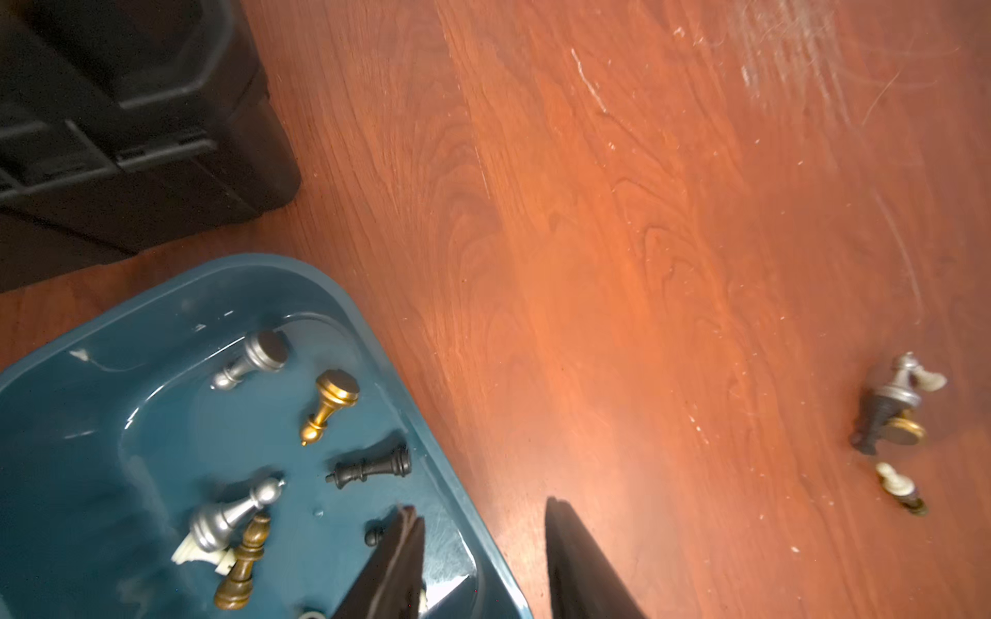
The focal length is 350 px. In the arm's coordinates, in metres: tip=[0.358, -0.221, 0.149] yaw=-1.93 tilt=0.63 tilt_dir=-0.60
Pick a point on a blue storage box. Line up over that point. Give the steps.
Blue storage box: pixel (81, 429)
Where the gripper would land: (455, 427)
Error right in the image ≈ -0.186 m
Error up in the image ≈ 0.008 m
Image right, in the arm's axes = (cos(yaw), sin(yaw)) = (cos(-1.93), sin(-1.93)) = (-0.352, -0.936)
Image up, in the arm's axes = (-sin(yaw), cos(yaw)) = (0.936, -0.352)
Move = error right × image right + error up × image up = -0.186 × (-0.352, -0.936) + 0.008 × (0.936, -0.352) = (0.073, 0.171) m
Target = tip + move = (0.358, -0.221) + (0.073, 0.171) = (0.431, -0.050) m
Length of the move = √(0.073² + 0.171²) = 0.186 m
Lined up to begin with (within 0.02 m)? 0.186 ≥ 0.02, so no
